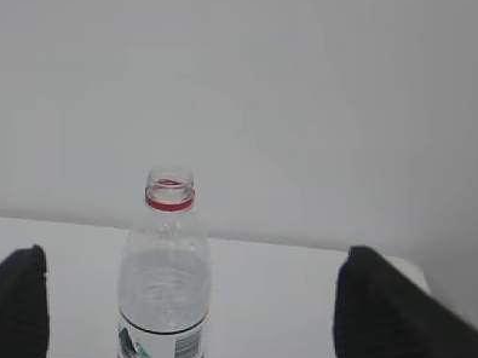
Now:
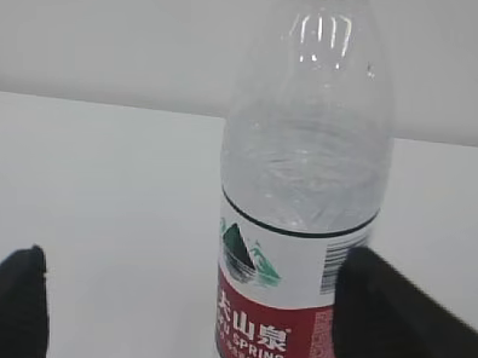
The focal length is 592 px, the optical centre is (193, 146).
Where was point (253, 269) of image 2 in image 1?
[136, 353]
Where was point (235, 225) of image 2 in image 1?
[125, 328]
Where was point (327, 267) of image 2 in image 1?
[177, 350]
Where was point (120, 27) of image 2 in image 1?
[45, 161]
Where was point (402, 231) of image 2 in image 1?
[248, 315]
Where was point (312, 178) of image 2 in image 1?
[167, 301]
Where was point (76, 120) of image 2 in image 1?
[10, 234]
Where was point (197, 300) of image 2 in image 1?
out of view
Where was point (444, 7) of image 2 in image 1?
[276, 154]
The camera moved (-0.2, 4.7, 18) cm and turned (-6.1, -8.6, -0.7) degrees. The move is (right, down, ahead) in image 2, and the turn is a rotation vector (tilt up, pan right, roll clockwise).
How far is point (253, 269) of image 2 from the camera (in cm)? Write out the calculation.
In image 1: (136, 353)
Lens distortion: small
Without the rotation = (136, 353) rotated by (6.1, 8.6, 0.7) degrees = (223, 284)
Shift in x = 223 − 253 = -30 px
Pixels from centre = 223 − 193 = 30 px
Depth = (focal length × move right − pixels from centre × move ahead) ÷ shift = (592 × (-0.2) − 30 × 18) ÷ (-30) = (-118.4 − 540) ÷ (-30) = -658.4 ÷ (-30) = 21.9 cm
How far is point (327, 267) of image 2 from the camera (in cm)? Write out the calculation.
In image 1: (177, 350)
Lens distortion: small
Without the rotation = (177, 350) rotated by (6.1, 8.6, 0.7) degrees = (263, 283)
Shift in x = 263 − 327 = -64 px
Pixels from centre = 263 − 193 = 70 px
Depth = (focal length × move right − pixels from centre × move ahead) ÷ shift = (592 × (-0.2) − 70 × 18) ÷ (-64) = (-118.4 − 1260) ÷ (-64) = -1378.4 ÷ (-64) = 21.5 cm
